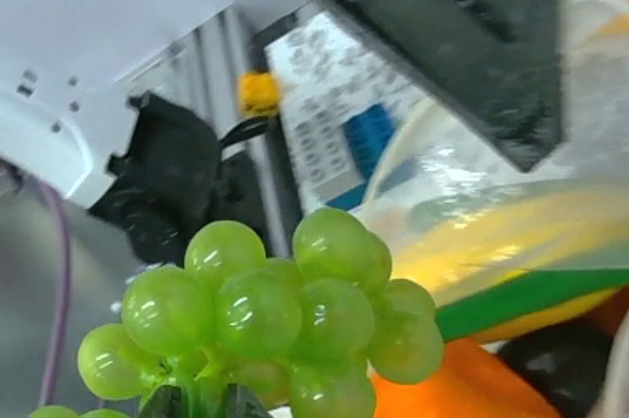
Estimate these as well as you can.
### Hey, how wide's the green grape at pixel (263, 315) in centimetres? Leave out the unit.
1.8

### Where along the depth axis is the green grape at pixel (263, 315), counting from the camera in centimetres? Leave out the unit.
14.8

